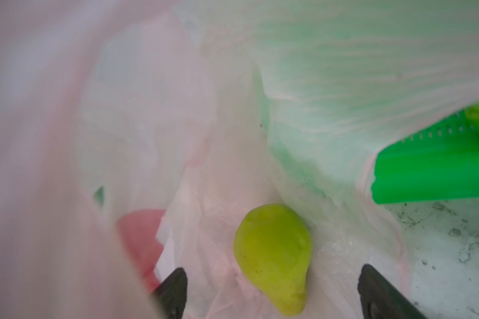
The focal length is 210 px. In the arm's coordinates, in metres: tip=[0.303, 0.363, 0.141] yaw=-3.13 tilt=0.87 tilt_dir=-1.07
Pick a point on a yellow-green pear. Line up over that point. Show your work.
Yellow-green pear: pixel (271, 254)
Spot straight below the gripper: (333, 250)
Error right in the picture ≈ -0.035 m
Error up in the picture ≈ 0.000 m
Picture right, in the arm's axes = (cos(yaw), sin(yaw)) = (cos(-3.13), sin(-3.13)) = (-1.000, -0.012)
Picture up, in the arm's axes = (-sin(yaw), cos(yaw)) = (0.012, -1.000)
Move = error right × picture right + error up × picture up = -0.035 × (-1.000, -0.012) + 0.000 × (0.012, -1.000) = (0.035, 0.000) m
Target = tip + move = (0.303, 0.363) + (0.035, 0.000) = (0.338, 0.363) m
Length of the move = √(0.035² + 0.000²) = 0.035 m
Lined up before moving (within 0.02 m)? 0.035 ≥ 0.02, so no
